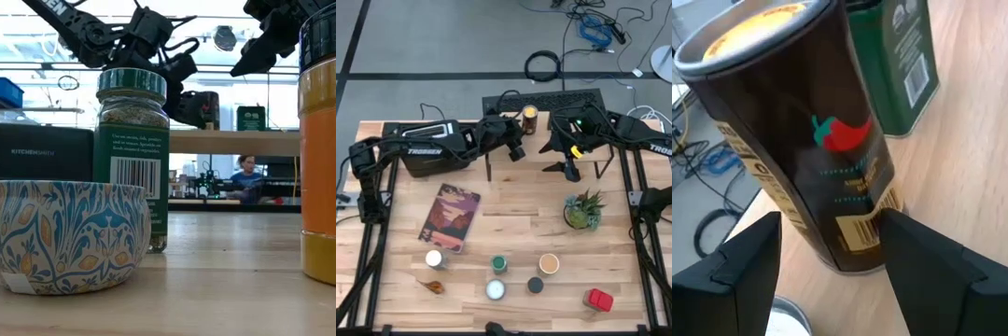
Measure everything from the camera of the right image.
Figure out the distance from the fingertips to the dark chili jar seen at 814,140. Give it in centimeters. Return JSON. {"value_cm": 3.9}
